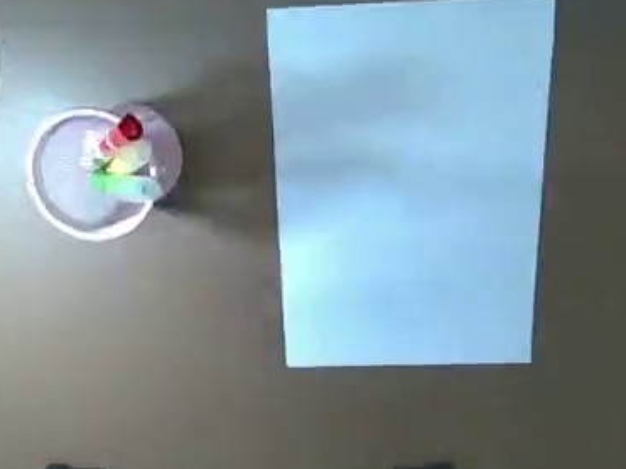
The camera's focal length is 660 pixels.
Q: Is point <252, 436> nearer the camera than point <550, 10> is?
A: no
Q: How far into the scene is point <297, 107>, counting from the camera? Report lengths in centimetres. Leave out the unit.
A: 51.7
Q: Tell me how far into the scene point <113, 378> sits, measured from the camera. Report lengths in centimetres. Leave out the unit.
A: 58.1
